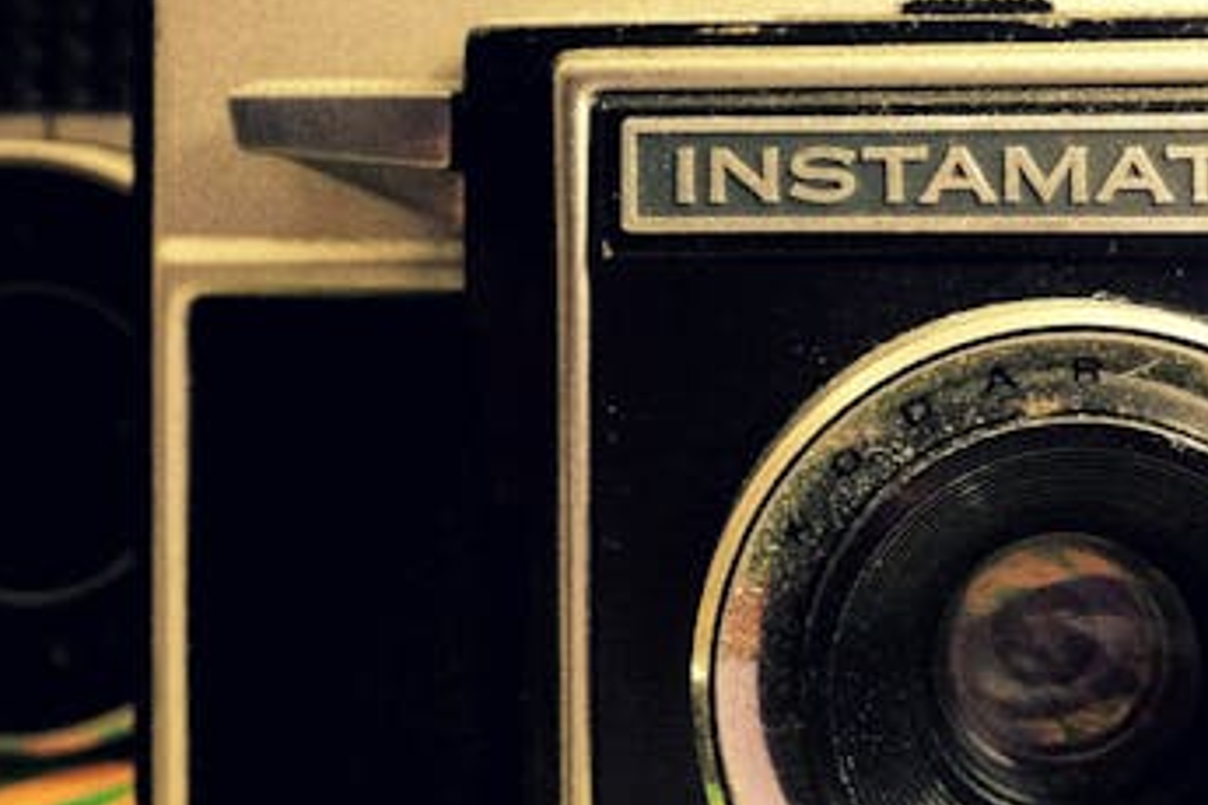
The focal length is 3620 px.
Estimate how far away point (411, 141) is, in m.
0.20
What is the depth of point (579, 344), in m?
0.20
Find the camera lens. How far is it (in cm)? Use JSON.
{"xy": [1087, 687], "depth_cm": 19.8}
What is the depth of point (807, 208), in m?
0.19
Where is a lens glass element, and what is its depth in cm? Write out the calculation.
Location: (1066, 666)
Edges: (985, 785), (1139, 558)
Apparent size = sqrt((1139 - 985)**2 + (785 - 558)**2) = 274 px
Actual size ~ 1.5 cm
Distance = focal length * actual size / apparent size = 3620 * 1.5 / 274 = 19.8 cm
